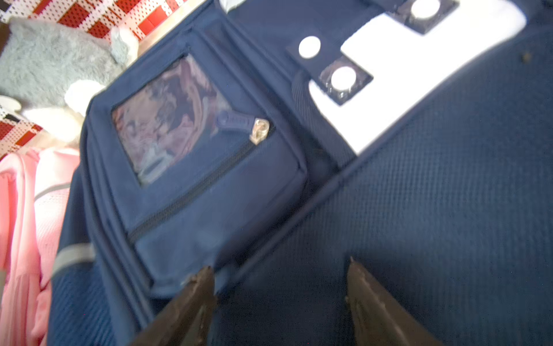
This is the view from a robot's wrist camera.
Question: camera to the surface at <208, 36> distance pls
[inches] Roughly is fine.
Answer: 7 inches.

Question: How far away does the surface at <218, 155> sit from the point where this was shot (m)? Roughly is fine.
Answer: 0.13 metres.

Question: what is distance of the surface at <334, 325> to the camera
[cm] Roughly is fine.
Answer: 9 centimetres.

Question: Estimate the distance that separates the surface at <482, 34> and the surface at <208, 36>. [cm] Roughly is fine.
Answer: 20 centimetres.

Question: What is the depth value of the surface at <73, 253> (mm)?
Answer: 134 millimetres.

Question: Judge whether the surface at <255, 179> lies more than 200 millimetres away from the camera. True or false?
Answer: False.

